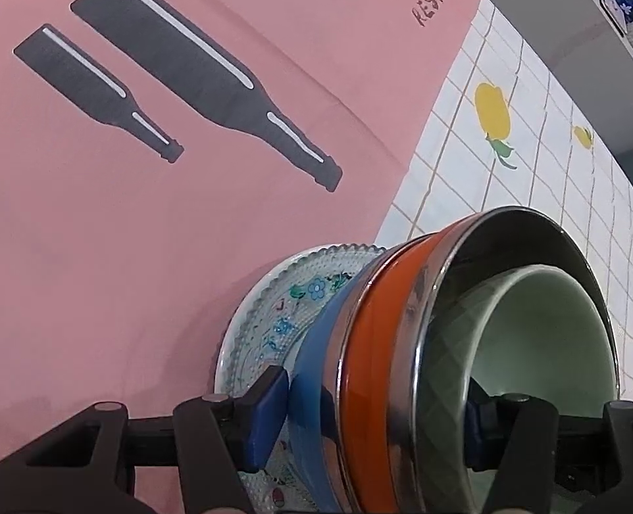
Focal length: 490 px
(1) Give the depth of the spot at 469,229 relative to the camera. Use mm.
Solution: 134 millimetres
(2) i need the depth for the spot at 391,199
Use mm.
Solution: 290 millimetres
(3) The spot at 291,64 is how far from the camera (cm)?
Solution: 27.4 centimetres
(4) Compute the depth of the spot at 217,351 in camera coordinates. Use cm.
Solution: 20.9 centimetres
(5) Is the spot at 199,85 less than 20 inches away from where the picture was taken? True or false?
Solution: True
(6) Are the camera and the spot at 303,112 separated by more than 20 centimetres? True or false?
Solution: True
